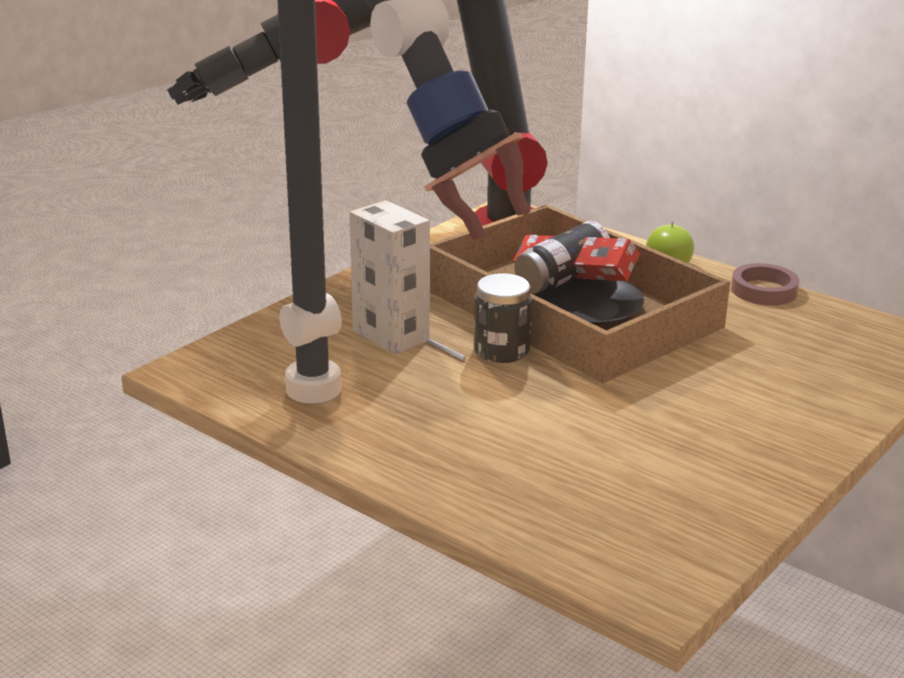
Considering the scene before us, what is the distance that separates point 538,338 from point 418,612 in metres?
0.835

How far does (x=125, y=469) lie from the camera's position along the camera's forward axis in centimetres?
290.8

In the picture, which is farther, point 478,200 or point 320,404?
point 478,200

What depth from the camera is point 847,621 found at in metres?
2.480

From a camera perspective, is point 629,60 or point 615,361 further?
point 629,60

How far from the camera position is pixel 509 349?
1820 millimetres

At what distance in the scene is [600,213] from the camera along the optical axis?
2.605 meters

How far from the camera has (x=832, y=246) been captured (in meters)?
2.311

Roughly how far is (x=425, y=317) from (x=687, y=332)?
0.374 meters

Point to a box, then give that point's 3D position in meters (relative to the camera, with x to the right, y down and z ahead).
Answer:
[390,275], at (-0.084, -0.087, 1.801)

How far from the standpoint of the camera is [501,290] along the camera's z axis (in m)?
1.798

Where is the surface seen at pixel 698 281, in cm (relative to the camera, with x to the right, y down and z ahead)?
(36.4, -8.5, 193.8)

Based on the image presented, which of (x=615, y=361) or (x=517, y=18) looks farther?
(x=517, y=18)

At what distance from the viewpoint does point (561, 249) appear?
6.433 feet

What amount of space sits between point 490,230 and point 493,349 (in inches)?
12.42

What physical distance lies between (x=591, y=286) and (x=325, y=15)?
22.46 inches

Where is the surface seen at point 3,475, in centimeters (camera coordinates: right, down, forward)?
(-98.5, 29.9, 288.2)

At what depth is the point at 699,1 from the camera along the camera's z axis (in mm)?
2300
